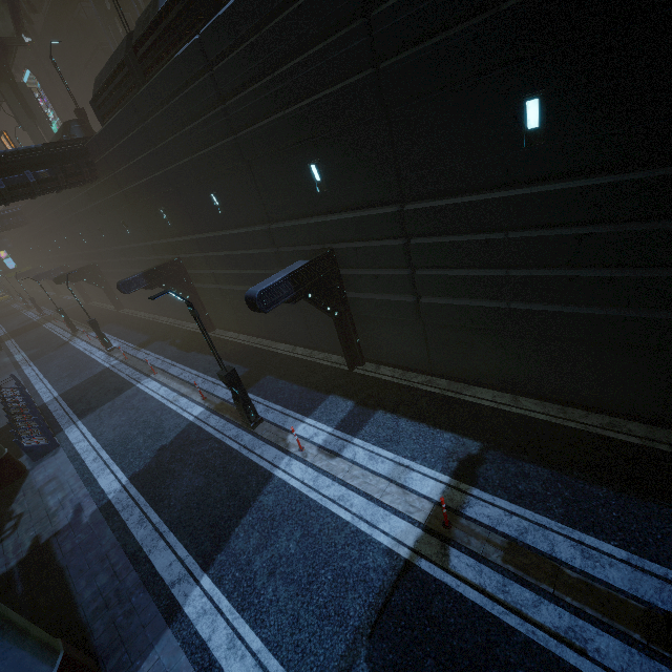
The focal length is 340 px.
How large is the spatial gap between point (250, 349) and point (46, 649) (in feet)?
42.3

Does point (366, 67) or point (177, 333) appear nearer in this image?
point (366, 67)

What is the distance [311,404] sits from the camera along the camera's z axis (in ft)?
40.9

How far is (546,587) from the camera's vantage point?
240 inches

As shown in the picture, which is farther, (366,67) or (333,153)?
(333,153)

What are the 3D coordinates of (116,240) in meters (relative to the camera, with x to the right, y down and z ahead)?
(-16.67, -7.20, 25.47)

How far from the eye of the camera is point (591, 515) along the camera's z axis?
690 centimetres

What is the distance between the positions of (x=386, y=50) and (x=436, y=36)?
1.08m

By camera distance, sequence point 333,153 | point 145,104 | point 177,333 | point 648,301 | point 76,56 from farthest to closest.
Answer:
1. point 76,56
2. point 177,333
3. point 145,104
4. point 333,153
5. point 648,301

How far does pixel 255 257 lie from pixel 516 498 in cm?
1266

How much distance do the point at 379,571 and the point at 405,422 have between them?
14.0 feet

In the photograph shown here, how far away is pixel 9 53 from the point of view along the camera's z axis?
30.7m

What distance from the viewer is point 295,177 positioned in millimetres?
11258

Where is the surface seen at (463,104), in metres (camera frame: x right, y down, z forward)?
(2.75, -5.00, 7.25)

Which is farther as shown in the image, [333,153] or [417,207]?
[333,153]

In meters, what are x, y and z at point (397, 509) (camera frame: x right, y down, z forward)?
(1.48, 4.19, 8.11)

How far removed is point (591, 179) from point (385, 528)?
8507 millimetres

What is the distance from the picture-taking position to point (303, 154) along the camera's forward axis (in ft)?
34.6

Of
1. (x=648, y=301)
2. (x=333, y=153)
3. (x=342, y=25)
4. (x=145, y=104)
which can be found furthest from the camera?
(x=145, y=104)

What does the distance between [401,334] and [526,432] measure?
4866mm

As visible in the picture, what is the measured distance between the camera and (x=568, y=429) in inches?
342

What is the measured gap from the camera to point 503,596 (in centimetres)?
615

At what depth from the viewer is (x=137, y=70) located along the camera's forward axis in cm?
1377
